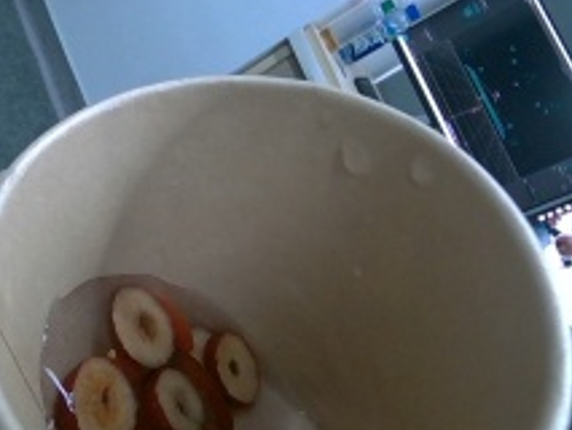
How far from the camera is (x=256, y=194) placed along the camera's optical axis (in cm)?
11.5

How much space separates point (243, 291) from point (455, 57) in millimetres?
1715

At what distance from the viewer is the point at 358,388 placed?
0.394 ft

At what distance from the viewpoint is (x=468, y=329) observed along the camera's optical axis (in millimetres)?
91

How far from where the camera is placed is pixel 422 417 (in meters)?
0.097

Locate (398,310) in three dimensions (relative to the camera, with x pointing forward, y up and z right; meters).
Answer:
(0.104, -0.016, 0.019)

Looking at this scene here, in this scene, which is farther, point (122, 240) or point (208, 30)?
point (208, 30)

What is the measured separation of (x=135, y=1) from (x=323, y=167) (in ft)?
5.391

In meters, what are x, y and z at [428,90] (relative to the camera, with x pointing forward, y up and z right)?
(1.745, 0.345, 0.383)

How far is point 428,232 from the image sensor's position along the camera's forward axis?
3.84 inches

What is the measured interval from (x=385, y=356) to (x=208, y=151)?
4.9 centimetres

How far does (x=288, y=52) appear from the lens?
1.471 m

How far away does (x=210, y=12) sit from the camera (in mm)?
1513

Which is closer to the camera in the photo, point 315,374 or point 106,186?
point 106,186

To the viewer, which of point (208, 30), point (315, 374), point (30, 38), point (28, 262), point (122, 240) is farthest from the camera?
point (30, 38)

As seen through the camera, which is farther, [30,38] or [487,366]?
[30,38]

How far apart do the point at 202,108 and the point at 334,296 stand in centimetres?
4.7

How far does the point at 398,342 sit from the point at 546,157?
1.701 metres

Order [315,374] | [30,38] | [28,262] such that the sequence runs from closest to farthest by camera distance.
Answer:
1. [28,262]
2. [315,374]
3. [30,38]

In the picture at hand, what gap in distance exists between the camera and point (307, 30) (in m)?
1.443

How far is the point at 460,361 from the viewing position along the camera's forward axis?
0.300 ft

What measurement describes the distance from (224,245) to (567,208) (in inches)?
65.83

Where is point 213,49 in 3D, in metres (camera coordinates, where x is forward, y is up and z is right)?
(1.519, 0.424, -0.191)
